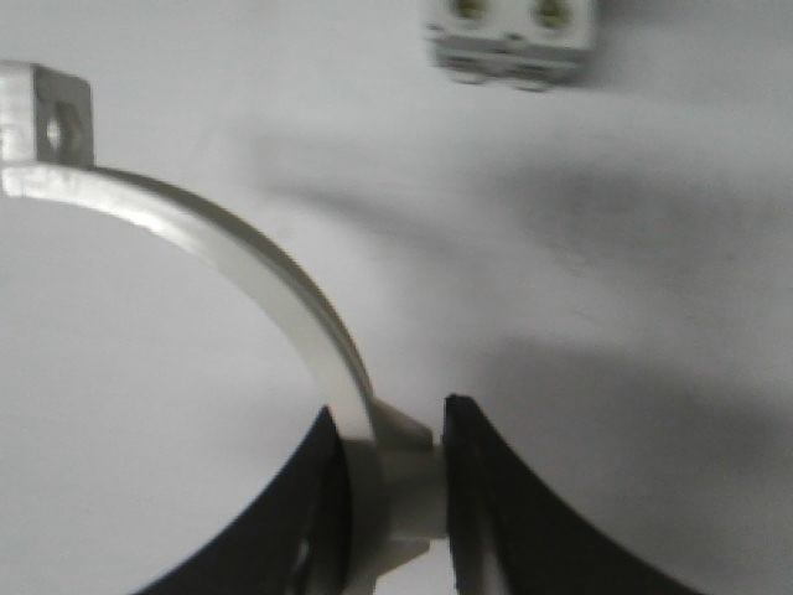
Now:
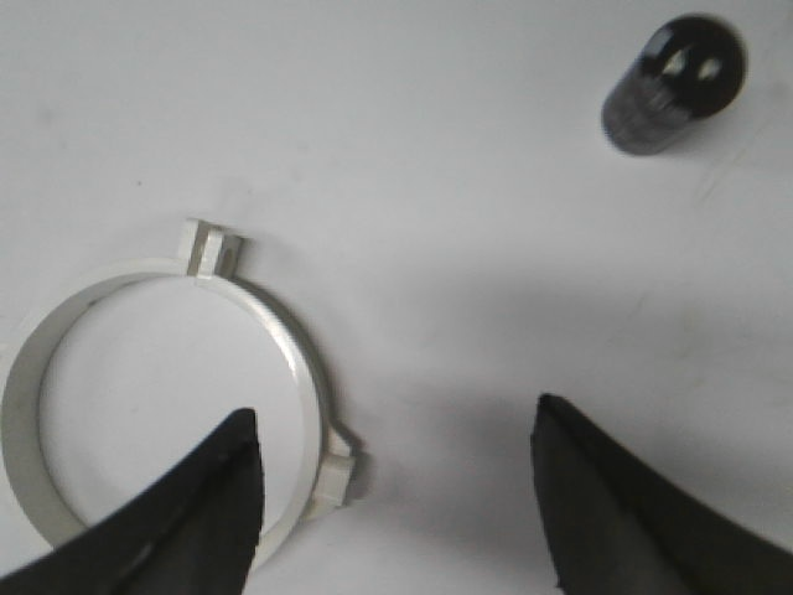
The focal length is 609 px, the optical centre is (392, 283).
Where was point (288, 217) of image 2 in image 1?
out of view
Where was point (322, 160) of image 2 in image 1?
out of view
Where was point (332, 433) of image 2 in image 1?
out of view
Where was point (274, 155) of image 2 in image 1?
out of view
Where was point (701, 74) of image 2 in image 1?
out of view
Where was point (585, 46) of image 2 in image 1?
out of view
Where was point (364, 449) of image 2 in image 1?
out of view
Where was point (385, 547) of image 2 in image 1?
out of view
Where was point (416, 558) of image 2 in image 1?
out of view
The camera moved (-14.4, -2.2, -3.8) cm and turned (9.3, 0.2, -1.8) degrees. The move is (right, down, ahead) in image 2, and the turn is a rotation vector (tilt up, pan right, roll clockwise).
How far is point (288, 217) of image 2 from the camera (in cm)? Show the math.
Same point in image 1: out of view, so can't triangulate
Depth ≈ 23.9 cm
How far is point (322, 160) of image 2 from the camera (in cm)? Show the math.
Same point in image 1: out of view, so can't triangulate
Depth ≈ 23.9 cm
